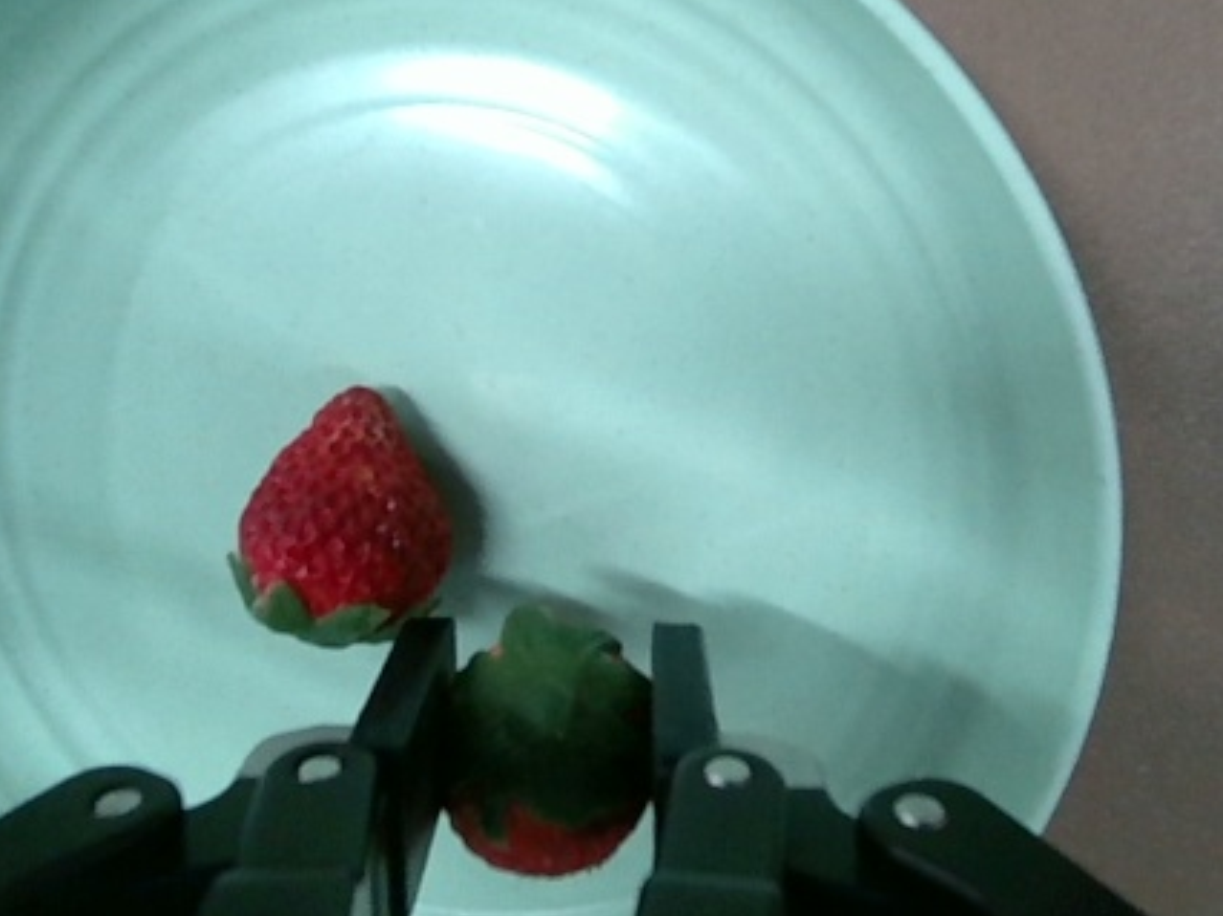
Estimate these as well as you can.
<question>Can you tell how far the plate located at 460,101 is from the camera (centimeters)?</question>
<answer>From the lens, the plate located at 460,101 is about 16.9cm away.</answer>
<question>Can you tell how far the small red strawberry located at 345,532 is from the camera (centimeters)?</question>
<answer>From the lens, the small red strawberry located at 345,532 is about 15.7cm away.</answer>
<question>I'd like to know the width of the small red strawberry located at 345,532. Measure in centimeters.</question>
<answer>A grasp on the small red strawberry located at 345,532 requires a jaw opening of about 3.1cm.</answer>
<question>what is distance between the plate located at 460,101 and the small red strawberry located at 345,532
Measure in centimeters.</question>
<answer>Measured point to point, the plate located at 460,101 and the small red strawberry located at 345,532 are 6.6cm apart.</answer>
